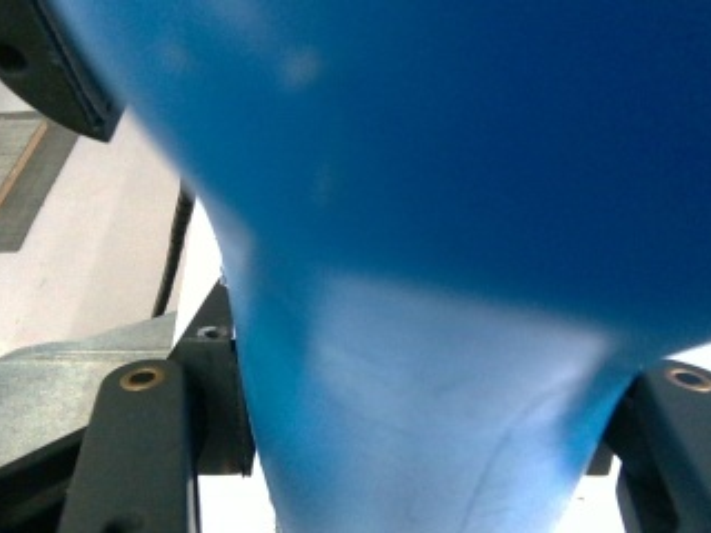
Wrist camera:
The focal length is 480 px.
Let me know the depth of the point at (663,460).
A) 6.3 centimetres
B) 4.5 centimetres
A
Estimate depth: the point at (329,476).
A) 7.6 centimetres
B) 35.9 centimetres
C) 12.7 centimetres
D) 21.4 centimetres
A
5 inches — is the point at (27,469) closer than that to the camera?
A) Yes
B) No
A
